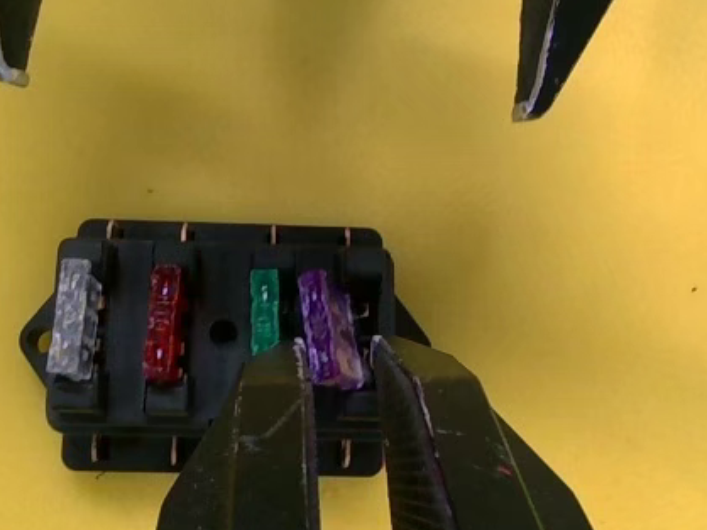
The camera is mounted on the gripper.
Input: If the robot grabbed the green fuse at pixel <264, 309> when it meant to grab the grey fuse at pixel <78, 319>, did it err to the left or right?
Output: right
Input: Does nudging the grey fuse at pixel <78, 319> on its right side, as the camera sees it, move it closer or farther, relative to the green fuse at pixel <264, 309>?
Output: farther
Input: If the red fuse at pixel <164, 322> is to end up where the purple fuse at pixel <323, 325> is now, must it go left or right in the camera view?
Output: right
Input: Suppose the purple fuse at pixel <323, 325> and the red fuse at pixel <164, 322> switched positions. On which side of the red fuse at pixel <164, 322> would the purple fuse at pixel <323, 325> then be, right or left?
Output: left
